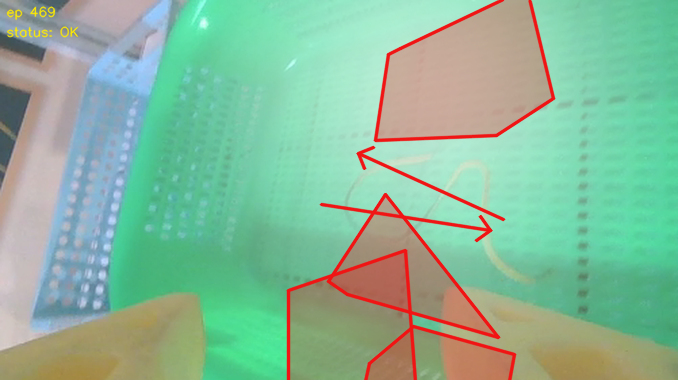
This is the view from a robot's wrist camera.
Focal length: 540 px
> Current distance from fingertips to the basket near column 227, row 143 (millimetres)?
Around 334mm to the basket near column 227, row 143.
